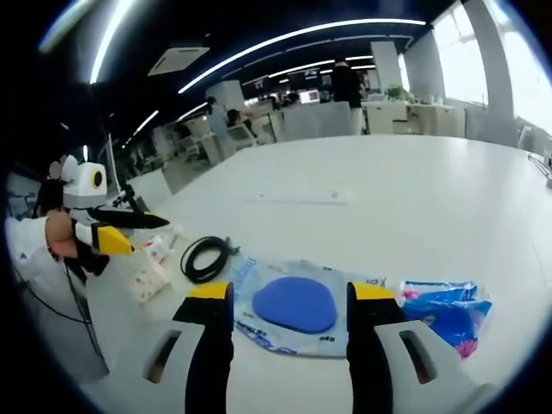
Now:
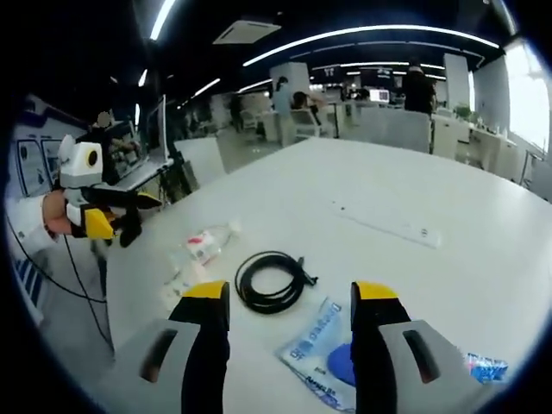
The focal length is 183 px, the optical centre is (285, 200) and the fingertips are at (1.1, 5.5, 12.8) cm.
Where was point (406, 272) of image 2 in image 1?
[317, 228]
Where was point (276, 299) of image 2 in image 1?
[210, 270]
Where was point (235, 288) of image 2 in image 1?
[182, 271]
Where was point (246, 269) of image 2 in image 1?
[188, 256]
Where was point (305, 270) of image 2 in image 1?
[230, 244]
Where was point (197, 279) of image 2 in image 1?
[157, 275]
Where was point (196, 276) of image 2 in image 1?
[155, 273]
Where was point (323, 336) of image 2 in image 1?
[245, 286]
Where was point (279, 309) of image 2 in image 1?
[213, 276]
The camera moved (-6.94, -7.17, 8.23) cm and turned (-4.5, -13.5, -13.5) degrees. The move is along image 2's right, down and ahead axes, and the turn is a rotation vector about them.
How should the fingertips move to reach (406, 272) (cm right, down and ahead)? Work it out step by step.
Match in image 1: (317, 228)
Lens distortion: too large to triangulate
Depth by eye ≈ 23.2 cm
Right of the camera ≈ 19.6 cm
Down from the camera ≈ 11.7 cm
From the fingertips = (right, down, depth) - fingertips = (19.6, 11.7, 23.2) - (1.1, 5.5, 12.8) = (18.5, 6.2, 10.4) cm
Between the fingers? no
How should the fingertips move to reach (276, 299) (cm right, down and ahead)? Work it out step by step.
Match in image 1: (210, 270)
Lens distortion: too large to triangulate
Depth by eye ≈ 23.6 cm
Right of the camera ≈ -1.3 cm
Down from the camera ≈ 14.2 cm
From the fingertips = (right, down, depth) - fingertips = (-1.3, 14.2, 23.6) - (1.1, 5.5, 12.8) = (-2.4, 8.7, 10.8) cm
Between the fingers? no
